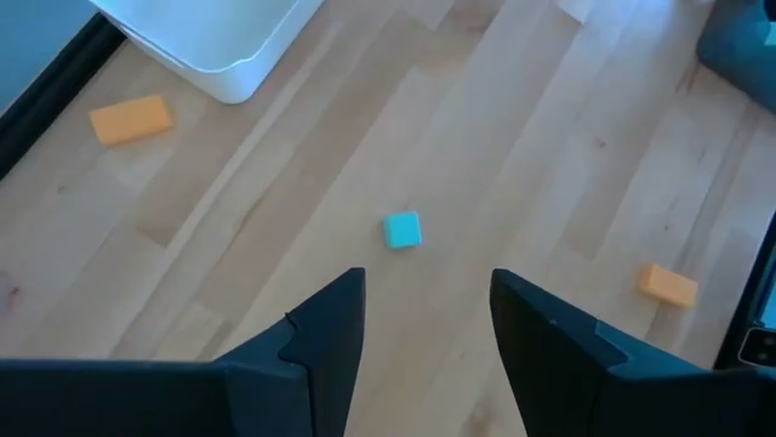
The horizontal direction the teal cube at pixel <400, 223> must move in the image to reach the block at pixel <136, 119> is left.
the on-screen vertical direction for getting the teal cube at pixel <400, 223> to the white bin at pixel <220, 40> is up
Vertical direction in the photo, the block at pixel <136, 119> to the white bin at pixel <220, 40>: up.
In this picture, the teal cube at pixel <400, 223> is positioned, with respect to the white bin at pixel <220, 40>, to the right.
